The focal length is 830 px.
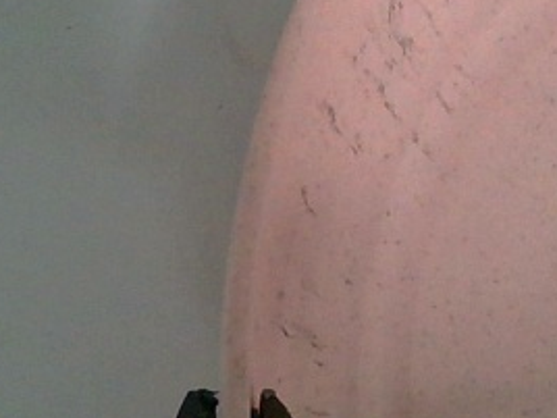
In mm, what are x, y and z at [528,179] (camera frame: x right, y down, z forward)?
(39, -4, 139)

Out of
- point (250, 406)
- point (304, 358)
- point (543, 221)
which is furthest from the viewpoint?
point (543, 221)

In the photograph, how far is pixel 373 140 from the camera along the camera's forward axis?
0.13 metres

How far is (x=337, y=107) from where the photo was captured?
12.4cm

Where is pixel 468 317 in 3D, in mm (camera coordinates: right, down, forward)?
(28, 16, 132)

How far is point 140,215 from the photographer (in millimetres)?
128

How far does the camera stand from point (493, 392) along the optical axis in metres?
0.13

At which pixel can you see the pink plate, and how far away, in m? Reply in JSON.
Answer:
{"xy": [553, 238], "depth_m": 0.138}

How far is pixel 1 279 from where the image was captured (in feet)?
0.40

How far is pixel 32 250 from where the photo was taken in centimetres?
12.3

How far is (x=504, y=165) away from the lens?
0.14 meters

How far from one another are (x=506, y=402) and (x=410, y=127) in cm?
4.4

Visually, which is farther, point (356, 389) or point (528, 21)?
point (528, 21)

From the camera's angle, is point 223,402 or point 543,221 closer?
point 223,402

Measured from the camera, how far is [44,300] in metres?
0.12

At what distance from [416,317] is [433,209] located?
1.7 cm

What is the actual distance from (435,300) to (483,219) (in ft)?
0.05
